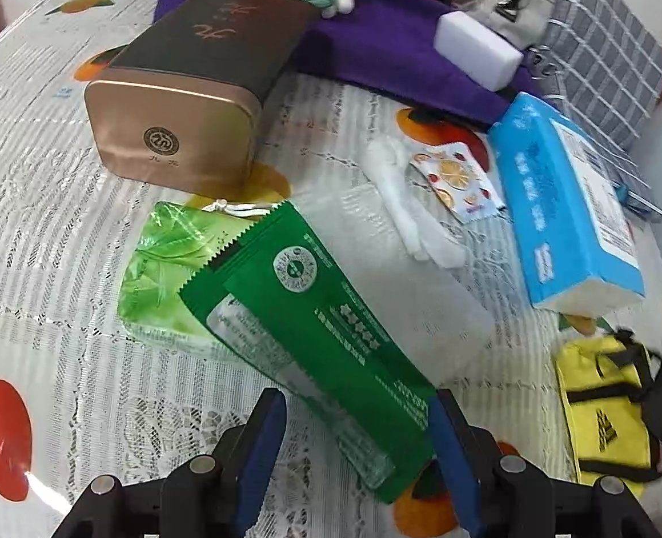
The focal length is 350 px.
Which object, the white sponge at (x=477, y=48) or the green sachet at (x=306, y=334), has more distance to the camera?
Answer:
The white sponge.
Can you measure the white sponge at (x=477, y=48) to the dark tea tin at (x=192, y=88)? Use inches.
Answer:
10.8 in.
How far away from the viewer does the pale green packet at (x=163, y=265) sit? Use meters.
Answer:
0.118 m.
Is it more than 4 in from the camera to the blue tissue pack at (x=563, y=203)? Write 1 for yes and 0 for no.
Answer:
1
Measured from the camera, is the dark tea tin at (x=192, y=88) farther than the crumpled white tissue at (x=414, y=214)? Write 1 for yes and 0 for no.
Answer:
0
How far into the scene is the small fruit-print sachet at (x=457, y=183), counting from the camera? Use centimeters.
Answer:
22.2 cm.
